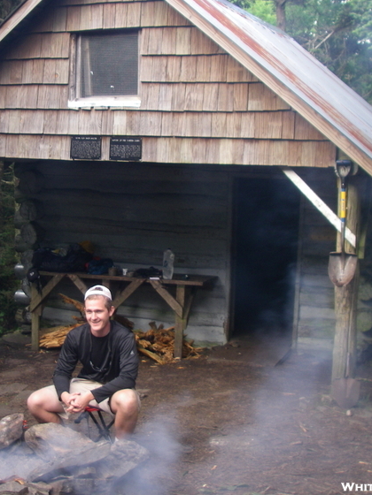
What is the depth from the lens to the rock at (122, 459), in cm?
453.5
